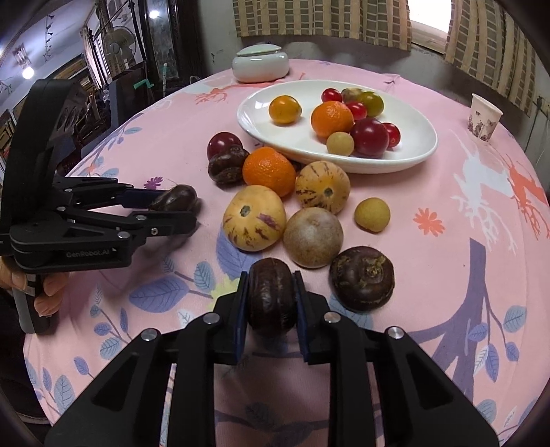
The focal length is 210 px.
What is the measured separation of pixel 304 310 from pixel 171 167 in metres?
0.23

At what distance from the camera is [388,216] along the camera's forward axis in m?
0.14

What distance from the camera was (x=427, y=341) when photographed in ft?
0.32

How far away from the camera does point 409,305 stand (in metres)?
0.12

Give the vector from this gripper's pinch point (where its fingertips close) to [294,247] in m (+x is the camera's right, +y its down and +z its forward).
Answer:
(0.012, -0.023, 0.001)

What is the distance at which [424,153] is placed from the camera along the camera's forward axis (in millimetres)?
167

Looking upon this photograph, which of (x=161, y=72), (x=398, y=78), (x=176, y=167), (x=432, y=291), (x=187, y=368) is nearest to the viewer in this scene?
(x=187, y=368)

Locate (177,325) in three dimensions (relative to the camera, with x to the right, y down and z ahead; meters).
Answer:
(-0.064, 0.069, 0.122)

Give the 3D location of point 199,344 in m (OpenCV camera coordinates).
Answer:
(-0.026, 0.042, 0.063)

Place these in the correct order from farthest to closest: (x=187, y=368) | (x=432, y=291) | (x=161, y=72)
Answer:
(x=161, y=72)
(x=432, y=291)
(x=187, y=368)

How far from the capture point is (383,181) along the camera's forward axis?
0.604 ft

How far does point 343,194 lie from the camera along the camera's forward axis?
0.492 ft

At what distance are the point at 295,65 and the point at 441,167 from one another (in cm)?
49.8

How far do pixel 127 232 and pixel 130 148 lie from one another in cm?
27.6

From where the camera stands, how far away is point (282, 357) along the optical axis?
0.11 m

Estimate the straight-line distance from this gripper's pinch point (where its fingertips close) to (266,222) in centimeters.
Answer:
3.8

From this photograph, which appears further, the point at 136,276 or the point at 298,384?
the point at 136,276

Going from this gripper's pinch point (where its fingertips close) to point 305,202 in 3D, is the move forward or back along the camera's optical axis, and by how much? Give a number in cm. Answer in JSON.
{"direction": "forward", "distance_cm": 2.4}

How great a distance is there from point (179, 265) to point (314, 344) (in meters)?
0.12

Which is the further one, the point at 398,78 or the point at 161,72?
the point at 161,72

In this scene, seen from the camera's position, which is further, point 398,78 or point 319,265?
point 398,78

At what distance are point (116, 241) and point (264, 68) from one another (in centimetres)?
46.0

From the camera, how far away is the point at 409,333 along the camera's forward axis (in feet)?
0.34

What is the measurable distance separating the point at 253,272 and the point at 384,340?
0.07m

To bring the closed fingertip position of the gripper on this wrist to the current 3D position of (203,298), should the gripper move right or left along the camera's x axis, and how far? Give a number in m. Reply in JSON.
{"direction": "left", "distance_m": 0.049}

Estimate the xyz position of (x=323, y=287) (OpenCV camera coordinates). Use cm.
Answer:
(3.4, 4.1, 13.2)

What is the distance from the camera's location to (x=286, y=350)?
110mm
